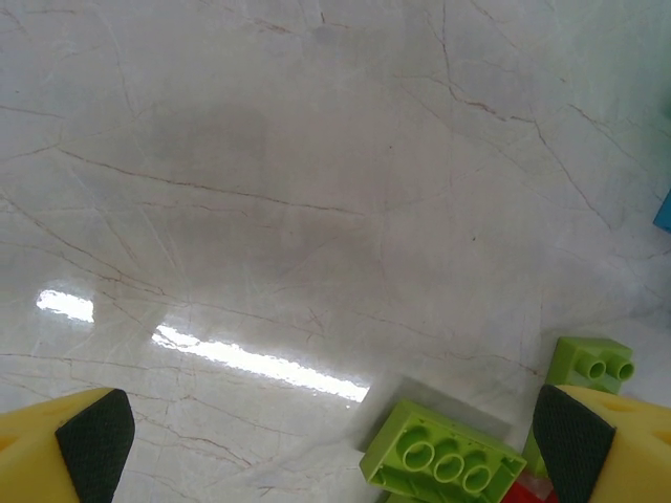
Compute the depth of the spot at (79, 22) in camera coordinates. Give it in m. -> 0.104 meters.
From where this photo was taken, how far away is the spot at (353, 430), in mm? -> 158 millimeters.
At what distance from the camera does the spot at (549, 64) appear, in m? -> 0.142 meters.
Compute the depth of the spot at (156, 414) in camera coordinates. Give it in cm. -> 13.5 centimeters.
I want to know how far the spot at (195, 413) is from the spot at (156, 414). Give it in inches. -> 0.5 inches.
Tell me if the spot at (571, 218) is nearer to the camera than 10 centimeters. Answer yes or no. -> No.
